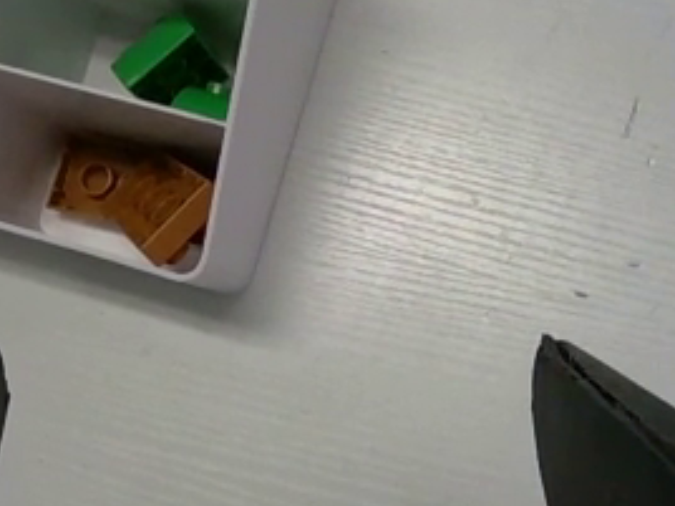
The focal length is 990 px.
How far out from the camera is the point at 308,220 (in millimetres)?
381

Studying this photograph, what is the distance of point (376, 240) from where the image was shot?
37.7 cm

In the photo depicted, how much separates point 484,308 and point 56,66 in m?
0.185

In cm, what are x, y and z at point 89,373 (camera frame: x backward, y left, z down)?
(-38.4, 9.7, 4.7)

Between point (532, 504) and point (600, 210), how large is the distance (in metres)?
0.111

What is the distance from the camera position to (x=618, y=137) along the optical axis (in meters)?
0.371

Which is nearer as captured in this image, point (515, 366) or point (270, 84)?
point (270, 84)

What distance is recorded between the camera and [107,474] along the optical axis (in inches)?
14.91

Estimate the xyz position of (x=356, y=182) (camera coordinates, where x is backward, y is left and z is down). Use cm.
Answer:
(-38.1, -0.7, -2.7)

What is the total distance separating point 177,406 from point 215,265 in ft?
0.273

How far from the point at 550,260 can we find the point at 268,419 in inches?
4.77

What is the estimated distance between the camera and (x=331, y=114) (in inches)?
15.18

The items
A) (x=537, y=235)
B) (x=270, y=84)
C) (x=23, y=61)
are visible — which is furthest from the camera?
(x=537, y=235)

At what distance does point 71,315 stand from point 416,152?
150mm

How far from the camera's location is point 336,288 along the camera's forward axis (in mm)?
377

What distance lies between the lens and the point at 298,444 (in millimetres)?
371

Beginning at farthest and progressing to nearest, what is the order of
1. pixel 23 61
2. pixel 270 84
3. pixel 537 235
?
pixel 537 235 → pixel 23 61 → pixel 270 84

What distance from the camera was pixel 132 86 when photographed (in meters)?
0.338

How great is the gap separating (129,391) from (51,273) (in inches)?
2.27

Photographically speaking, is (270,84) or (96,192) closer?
(270,84)

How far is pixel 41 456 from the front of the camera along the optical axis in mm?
383

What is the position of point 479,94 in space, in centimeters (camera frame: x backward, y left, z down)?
(-37.9, -5.4, -6.1)

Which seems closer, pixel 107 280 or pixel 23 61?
pixel 23 61
